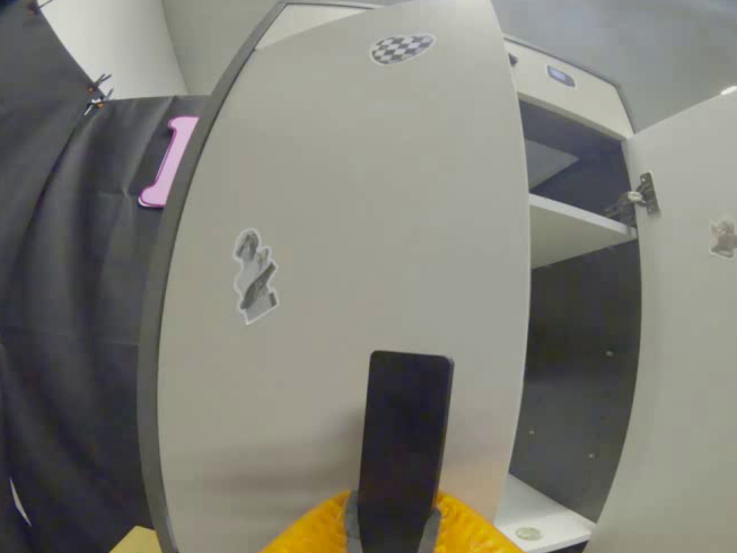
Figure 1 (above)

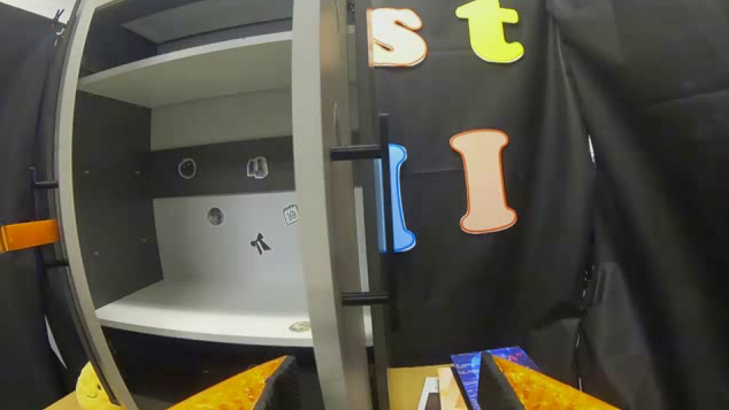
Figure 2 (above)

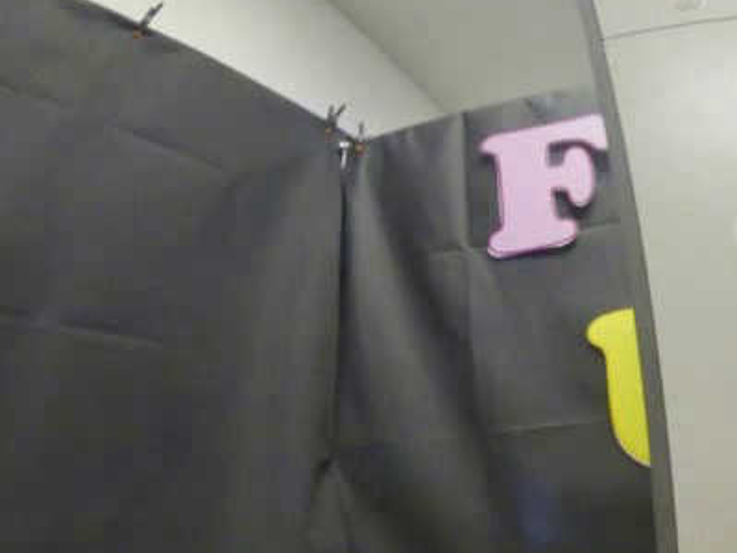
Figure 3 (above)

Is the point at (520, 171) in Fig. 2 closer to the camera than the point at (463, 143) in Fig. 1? No
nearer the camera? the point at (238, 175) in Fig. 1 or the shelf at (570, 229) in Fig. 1 The point at (238, 175) in Fig. 1
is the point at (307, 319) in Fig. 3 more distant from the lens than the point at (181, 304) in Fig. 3 Yes
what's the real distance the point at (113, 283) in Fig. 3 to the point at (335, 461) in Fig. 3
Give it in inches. About 22.2 in
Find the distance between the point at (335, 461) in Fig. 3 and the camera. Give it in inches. About 42.9 in
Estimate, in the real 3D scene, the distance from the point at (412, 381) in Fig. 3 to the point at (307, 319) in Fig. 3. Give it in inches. About 9.7 in
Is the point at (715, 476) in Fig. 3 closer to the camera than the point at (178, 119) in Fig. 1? Yes
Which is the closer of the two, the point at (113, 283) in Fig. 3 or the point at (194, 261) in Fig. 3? The point at (113, 283) in Fig. 3
